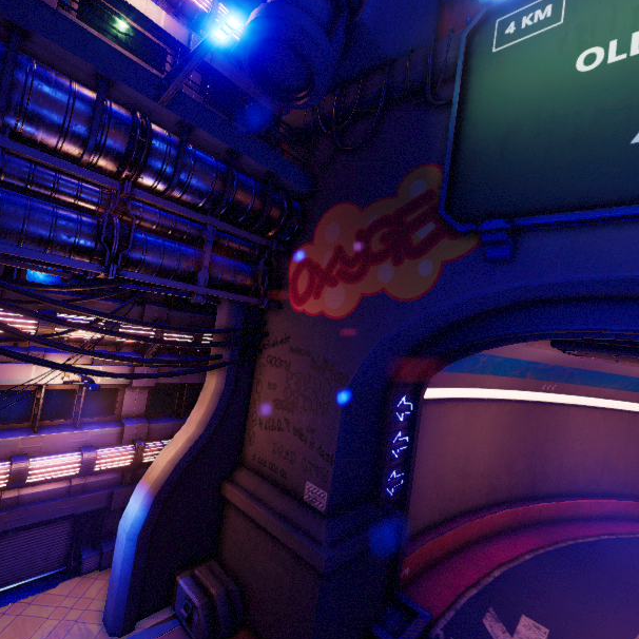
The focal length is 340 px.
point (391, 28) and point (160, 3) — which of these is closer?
point (391, 28)

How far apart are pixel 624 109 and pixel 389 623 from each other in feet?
53.9

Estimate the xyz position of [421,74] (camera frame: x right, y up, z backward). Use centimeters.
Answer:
(295, 712, -973)

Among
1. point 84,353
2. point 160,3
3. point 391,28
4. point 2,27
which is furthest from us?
point 160,3

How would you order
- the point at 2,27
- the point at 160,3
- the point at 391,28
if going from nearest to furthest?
the point at 2,27
the point at 391,28
the point at 160,3

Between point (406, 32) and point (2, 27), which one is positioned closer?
point (2, 27)

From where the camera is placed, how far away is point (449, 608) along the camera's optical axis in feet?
45.1

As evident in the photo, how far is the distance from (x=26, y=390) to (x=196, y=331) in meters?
6.08

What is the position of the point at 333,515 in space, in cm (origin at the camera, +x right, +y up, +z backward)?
(44, -610, -1060)

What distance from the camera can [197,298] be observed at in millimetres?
10419

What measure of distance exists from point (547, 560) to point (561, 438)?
852 cm

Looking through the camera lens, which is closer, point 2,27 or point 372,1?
point 2,27

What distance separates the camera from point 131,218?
901cm

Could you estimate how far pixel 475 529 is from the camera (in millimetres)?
18598

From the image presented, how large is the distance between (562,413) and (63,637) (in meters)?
28.2

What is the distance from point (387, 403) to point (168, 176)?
10.1m

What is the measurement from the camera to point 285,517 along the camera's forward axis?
10.9 meters

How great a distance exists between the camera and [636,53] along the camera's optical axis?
627cm

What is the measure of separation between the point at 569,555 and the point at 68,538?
24.7 m

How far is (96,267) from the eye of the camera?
8.36 m

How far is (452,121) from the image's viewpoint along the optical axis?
27.5 ft

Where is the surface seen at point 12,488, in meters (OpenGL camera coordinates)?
(-10.04, -5.52, -11.04)

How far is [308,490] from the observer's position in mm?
10962
